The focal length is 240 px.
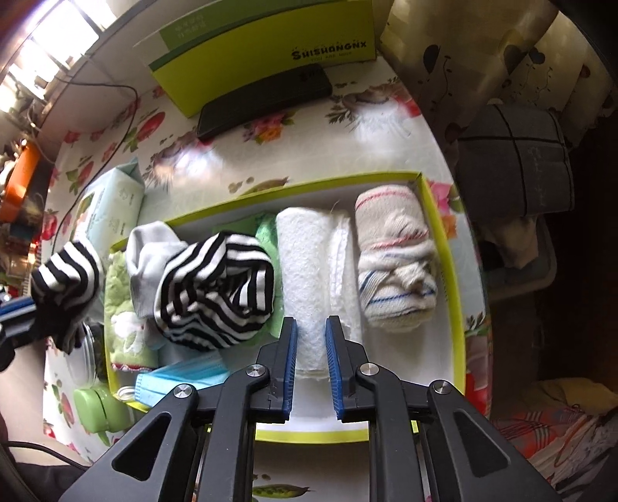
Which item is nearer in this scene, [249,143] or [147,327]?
[147,327]

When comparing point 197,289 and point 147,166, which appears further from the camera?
point 147,166

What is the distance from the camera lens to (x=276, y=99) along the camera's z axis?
0.211 m

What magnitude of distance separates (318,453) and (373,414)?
4.33 inches

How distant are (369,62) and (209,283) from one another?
0.312 meters

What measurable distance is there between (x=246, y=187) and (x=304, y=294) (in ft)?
0.397

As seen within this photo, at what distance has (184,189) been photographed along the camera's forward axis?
0.216m

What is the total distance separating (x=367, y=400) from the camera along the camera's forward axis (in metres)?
0.068

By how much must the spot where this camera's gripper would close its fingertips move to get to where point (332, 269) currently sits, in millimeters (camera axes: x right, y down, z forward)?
(12, -32, 6)

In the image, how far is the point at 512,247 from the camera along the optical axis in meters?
0.343

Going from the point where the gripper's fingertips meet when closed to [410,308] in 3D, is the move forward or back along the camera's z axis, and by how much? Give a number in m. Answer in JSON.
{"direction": "back", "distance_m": 0.022}

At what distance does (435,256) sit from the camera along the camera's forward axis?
0.113m

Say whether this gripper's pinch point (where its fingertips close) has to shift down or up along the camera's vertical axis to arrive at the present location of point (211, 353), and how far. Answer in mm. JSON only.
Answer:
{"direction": "down", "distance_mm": 27}

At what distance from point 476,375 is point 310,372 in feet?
0.368

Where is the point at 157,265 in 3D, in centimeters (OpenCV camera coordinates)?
(-10.0, 0.2, 13.5)

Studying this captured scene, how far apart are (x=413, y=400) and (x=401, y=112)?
0.231 meters

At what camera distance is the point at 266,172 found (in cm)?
19.6

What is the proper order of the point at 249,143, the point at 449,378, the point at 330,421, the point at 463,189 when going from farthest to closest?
the point at 463,189, the point at 249,143, the point at 330,421, the point at 449,378

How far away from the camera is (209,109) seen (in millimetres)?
236

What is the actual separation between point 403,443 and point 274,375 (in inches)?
1.98

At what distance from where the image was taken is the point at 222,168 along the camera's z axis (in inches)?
8.28

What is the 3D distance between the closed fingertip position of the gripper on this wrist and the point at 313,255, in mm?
41

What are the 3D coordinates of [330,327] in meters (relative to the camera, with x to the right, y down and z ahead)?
(0.011, 0.031, 0.109)

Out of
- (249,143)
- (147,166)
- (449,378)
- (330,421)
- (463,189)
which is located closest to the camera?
(449,378)

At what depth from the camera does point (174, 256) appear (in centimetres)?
14.0

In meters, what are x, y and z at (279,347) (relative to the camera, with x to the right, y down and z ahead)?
(-0.012, 0.036, 0.095)
